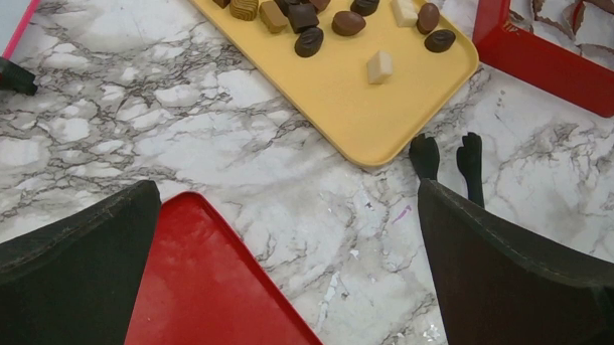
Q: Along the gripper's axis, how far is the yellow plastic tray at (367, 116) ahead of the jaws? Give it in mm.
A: Looks like 216 mm.
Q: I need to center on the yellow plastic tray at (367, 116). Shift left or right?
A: Right!
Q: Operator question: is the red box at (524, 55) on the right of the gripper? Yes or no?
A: yes
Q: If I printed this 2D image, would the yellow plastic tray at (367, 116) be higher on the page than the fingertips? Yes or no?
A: Yes.
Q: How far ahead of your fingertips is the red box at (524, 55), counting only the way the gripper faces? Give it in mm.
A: 294 mm along the approach axis.
